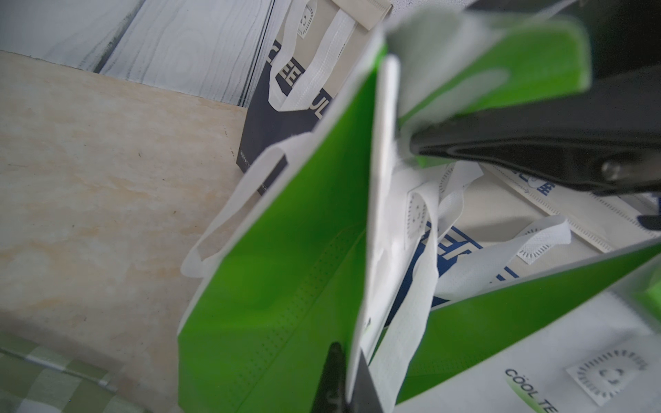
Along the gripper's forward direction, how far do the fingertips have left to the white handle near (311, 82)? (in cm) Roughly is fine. Approximately 21 cm.
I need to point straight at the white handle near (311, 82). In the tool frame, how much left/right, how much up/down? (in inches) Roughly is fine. Left: 1 in; up: 4 in.
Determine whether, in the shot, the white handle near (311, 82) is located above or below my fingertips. Above.
